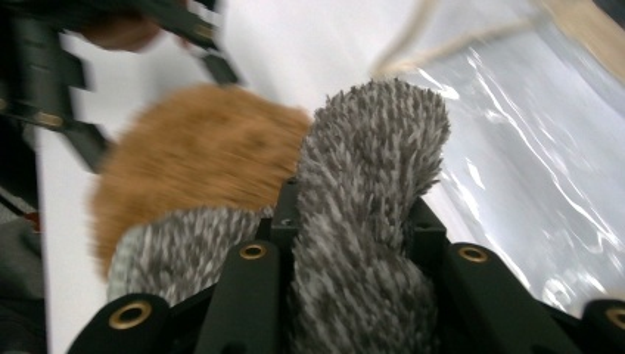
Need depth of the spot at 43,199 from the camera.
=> 25.5 centimeters
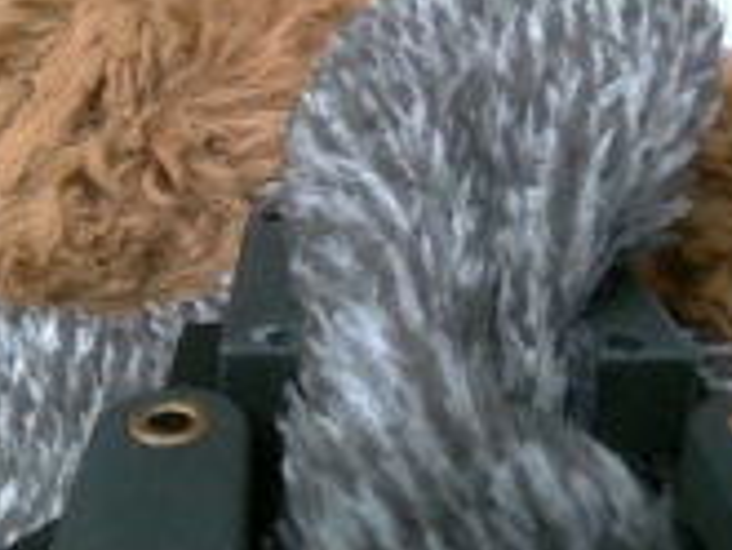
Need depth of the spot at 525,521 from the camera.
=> 6.8 centimeters
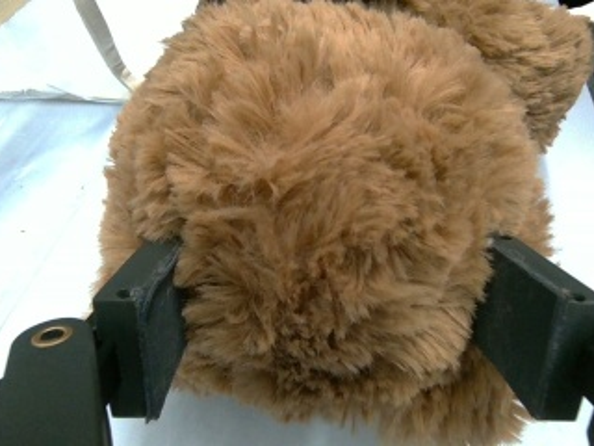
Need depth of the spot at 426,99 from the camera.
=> 7.8 centimeters
